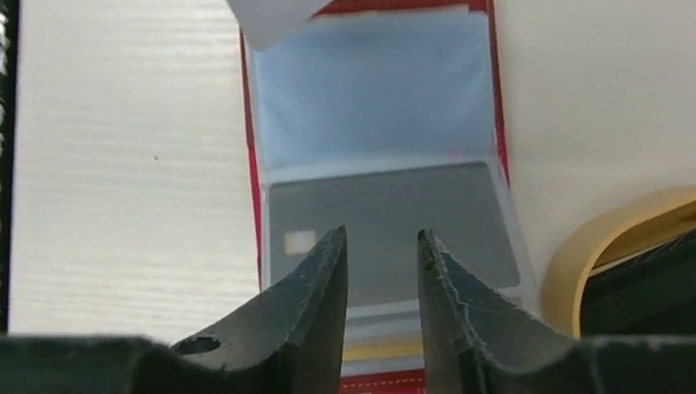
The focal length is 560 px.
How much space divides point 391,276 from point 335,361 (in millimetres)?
95

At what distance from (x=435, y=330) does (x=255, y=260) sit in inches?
5.85

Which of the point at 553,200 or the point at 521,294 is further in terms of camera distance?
the point at 553,200

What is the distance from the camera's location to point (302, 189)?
21.1cm

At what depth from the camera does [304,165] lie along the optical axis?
0.711ft

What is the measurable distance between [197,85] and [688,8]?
21.0cm

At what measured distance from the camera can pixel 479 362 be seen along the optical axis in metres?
0.061

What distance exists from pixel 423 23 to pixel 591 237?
4.08 inches

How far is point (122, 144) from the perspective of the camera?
0.753 ft

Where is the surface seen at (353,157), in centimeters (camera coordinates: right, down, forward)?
(0.2, -1.5, 21.6)

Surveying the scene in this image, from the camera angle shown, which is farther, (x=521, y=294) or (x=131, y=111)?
(x=131, y=111)

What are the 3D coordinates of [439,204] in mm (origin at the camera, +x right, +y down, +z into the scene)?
(35, 3, 208)

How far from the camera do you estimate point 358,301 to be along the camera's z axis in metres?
0.190

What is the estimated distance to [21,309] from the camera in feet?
0.755

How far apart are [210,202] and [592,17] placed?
0.581ft

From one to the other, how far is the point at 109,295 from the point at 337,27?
14.0 centimetres

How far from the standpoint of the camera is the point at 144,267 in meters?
0.229

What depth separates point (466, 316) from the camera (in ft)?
0.282

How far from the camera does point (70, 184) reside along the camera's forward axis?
0.230 meters

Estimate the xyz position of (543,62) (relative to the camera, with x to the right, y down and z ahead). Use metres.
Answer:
(0.082, -0.056, 0.226)

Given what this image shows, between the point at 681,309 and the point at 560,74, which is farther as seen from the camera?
the point at 560,74
